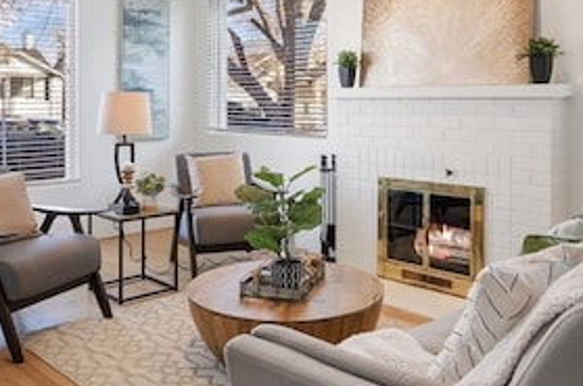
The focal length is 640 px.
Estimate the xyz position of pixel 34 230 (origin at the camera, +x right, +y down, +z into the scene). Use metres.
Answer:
(-1.47, 0.20, 3.63)

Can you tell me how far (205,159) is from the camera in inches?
191

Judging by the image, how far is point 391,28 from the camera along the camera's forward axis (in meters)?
4.43

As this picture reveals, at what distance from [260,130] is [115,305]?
2.26 m

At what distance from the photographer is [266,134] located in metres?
5.57

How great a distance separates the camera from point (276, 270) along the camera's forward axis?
299 cm

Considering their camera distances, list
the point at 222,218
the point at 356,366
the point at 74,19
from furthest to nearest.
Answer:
1. the point at 74,19
2. the point at 222,218
3. the point at 356,366

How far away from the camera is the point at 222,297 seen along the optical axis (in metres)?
2.96

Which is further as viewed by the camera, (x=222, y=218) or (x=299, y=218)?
(x=222, y=218)

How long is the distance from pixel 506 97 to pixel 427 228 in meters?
1.01

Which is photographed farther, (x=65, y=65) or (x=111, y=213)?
(x=65, y=65)

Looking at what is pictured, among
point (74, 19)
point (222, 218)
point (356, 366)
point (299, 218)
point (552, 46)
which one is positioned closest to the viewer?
point (356, 366)

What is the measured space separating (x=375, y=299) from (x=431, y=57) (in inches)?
77.5

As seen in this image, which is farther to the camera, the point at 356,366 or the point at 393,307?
the point at 393,307

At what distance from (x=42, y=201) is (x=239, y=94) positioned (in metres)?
1.96

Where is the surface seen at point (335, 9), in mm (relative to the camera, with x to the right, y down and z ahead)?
(336, -1436, 4848)

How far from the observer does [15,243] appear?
3.48 meters

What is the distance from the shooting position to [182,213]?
4.48 meters

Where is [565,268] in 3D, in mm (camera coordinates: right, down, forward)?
(694, 183, 1700)

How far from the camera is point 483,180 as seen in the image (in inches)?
155

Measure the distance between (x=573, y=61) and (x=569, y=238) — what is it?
2174mm

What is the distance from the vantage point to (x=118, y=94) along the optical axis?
431 cm

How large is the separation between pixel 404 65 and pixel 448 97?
48cm
